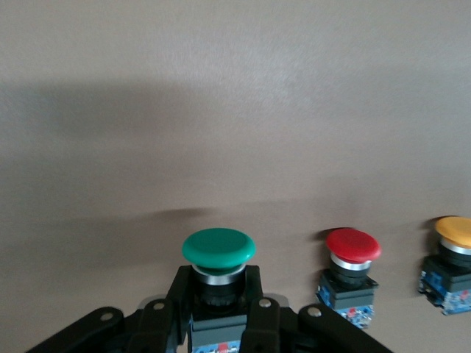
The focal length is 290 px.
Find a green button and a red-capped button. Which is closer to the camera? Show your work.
Green button: at (215, 248), depth ≈ 14.5 cm
Red-capped button: at (354, 246), depth ≈ 20.5 cm
Depths: 14.5 < 20.5
Closer to the camera: green button
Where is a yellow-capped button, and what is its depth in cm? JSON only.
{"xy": [453, 228], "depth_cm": 22.7}
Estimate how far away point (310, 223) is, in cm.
22.0
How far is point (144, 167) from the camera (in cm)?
18.6
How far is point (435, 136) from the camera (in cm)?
21.6
